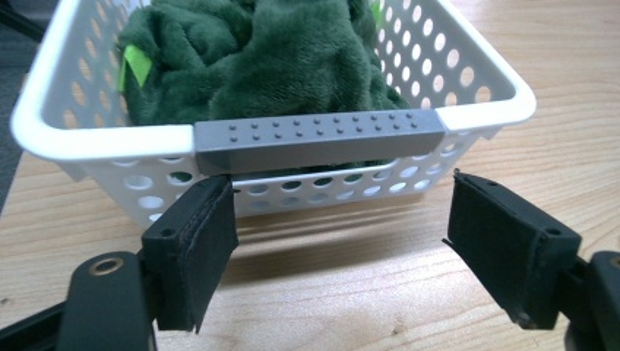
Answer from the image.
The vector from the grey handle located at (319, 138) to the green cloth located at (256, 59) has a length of 4 centimetres.
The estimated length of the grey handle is 8 centimetres.
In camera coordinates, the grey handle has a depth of 10 centimetres.
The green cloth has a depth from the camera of 11 centimetres.
